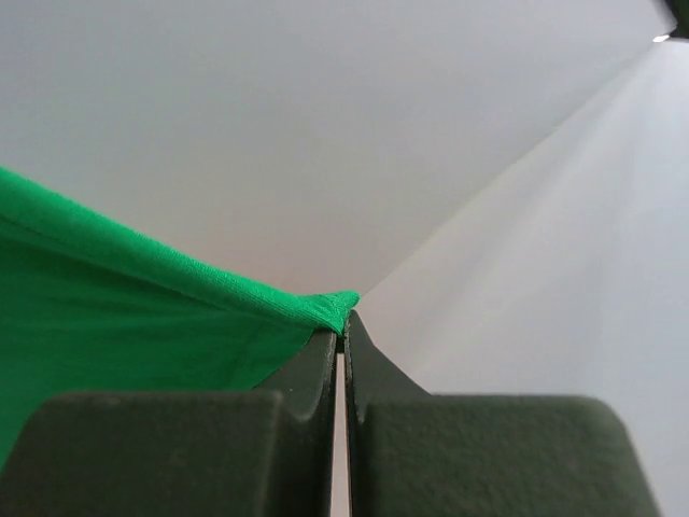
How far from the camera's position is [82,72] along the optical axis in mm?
587

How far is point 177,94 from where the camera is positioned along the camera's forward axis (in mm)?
605

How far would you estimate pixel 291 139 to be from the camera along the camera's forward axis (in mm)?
640

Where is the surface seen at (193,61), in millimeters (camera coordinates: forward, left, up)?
(583, 211, 280)

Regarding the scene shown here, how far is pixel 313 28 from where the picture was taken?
22.13 inches

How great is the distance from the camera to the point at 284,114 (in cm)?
62.1

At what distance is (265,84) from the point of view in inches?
23.59

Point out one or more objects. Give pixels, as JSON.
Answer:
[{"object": "green t-shirt", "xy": [129, 323]}]

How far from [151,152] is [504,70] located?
1.755 ft

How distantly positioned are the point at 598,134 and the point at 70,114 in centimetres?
75.6

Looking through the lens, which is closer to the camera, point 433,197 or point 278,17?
point 278,17

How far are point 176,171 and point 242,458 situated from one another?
2.299 feet

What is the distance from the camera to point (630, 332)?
414 millimetres

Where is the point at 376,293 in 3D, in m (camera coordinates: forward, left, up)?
(0.757, -0.056, -0.054)

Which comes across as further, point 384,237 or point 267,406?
point 384,237

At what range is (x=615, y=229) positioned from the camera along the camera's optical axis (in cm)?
48.6

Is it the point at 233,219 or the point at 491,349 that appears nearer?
the point at 491,349

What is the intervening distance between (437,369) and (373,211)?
279mm
